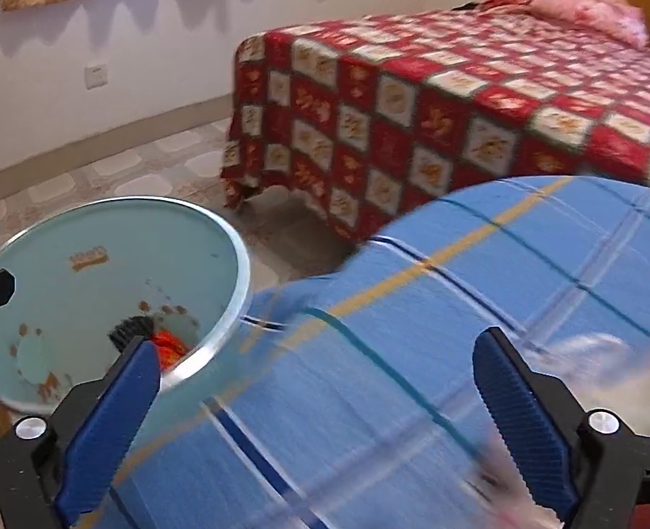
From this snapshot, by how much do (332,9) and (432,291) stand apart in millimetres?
2259

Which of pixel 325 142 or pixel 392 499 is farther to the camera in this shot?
pixel 325 142

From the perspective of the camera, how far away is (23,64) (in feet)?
3.90

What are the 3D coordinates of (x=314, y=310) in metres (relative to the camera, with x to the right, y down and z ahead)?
(-0.006, 0.026, 0.248)

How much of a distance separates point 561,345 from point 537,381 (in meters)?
0.18

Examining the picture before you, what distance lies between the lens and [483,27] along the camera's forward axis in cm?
119.5

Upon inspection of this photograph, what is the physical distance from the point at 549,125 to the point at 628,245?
32.2cm

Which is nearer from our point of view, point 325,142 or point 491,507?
point 491,507

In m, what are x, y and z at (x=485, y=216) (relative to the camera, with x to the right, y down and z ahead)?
(0.124, -0.035, 0.321)

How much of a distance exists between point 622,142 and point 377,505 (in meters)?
0.60

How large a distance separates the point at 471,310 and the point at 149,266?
287mm

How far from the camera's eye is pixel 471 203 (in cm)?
33.8

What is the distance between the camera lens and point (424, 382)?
8.23 inches

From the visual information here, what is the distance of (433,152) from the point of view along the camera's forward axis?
2.403 feet

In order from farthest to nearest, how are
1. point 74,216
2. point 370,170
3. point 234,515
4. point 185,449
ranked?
point 370,170 > point 74,216 > point 185,449 > point 234,515

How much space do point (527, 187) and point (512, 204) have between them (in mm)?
44

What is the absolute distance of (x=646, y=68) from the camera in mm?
1114

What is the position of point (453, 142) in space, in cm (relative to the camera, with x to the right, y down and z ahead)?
(21.7, -20.0, 69.2)

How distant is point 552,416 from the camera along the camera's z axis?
2.89 inches

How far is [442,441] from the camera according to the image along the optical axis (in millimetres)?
185

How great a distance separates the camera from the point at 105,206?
34.2 centimetres

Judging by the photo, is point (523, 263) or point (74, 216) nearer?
point (523, 263)

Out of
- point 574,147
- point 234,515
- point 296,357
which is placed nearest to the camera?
point 234,515
